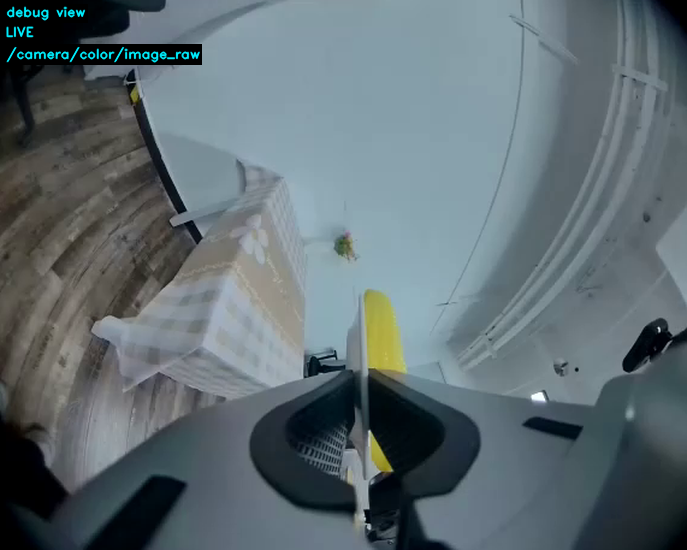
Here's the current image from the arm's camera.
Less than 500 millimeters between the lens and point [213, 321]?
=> Yes
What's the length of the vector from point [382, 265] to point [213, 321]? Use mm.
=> 1260
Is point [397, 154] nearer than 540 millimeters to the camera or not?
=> No
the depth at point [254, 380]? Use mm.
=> 410
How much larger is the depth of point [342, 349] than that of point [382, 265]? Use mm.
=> 1047
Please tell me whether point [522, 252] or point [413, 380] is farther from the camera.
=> point [522, 252]
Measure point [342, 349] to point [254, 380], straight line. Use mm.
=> 2215
